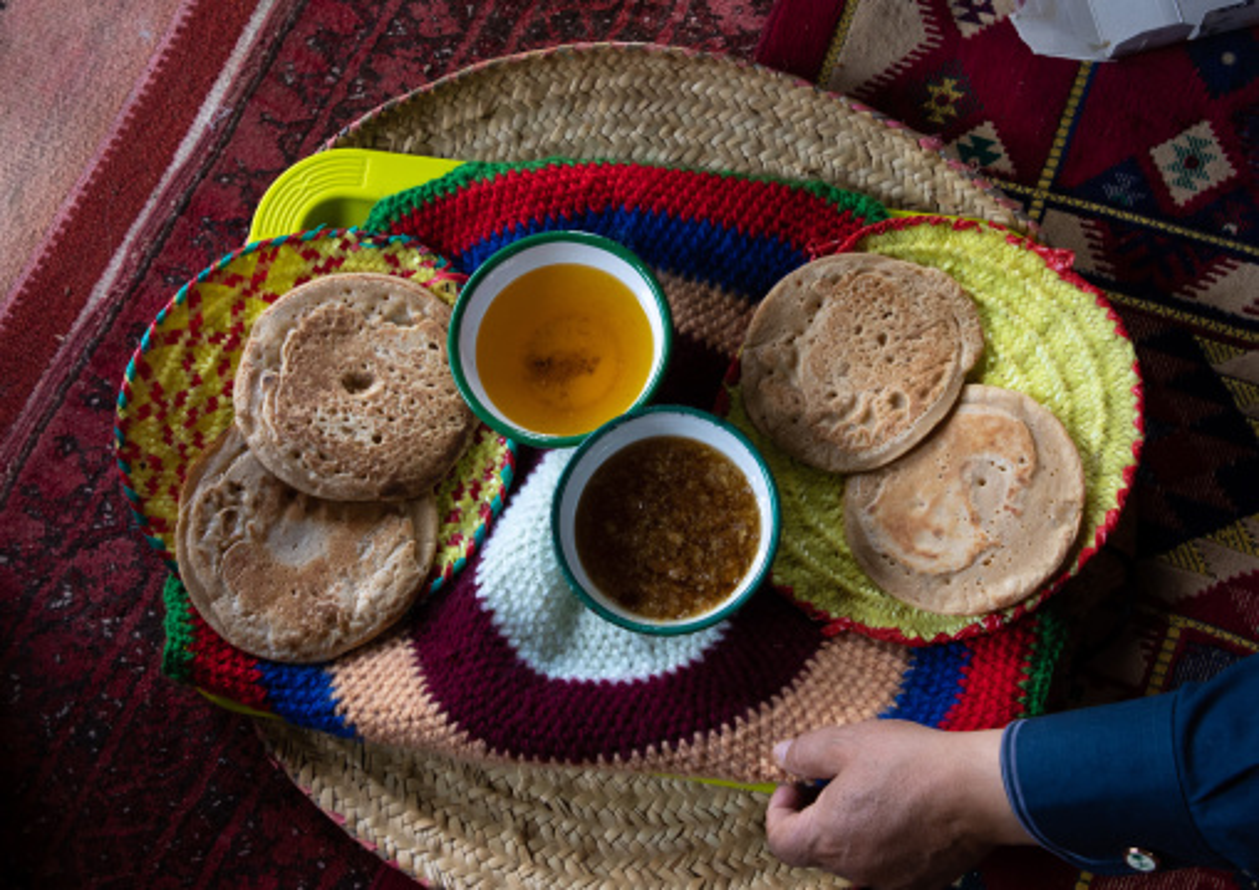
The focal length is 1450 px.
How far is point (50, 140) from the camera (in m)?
1.119
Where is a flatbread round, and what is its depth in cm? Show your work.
Position in the image: (296, 559)
Edges: (177, 529), (417, 593)
Span in pixels = √((417 - 177)² + (593 - 529)²) = 248 px
True span ≈ 14.8 cm
Depth = focal length × true span / span in pixels = 1450 × 14.8 / 248 = 86.5 cm
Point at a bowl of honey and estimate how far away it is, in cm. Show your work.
Position in the image: (665, 521)
Edges: (576, 593), (754, 449)
Span in pixels = √((754 - 576)² + (593 - 449)²) = 229 px
True span ≈ 12.7 cm
Depth = focal length × true span / span in pixels = 1450 × 12.7 / 229 = 80.4 cm
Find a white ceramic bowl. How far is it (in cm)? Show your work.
Position in the image: (628, 437)
Edges: (561, 563), (759, 454)
Span in pixels = √((759 - 561)² + (563 - 454)²) = 226 px
True span ≈ 12.4 cm
Depth = focal length × true span / span in pixels = 1450 × 12.4 / 226 = 79.6 cm
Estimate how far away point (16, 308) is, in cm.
109.0
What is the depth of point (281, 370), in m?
0.861
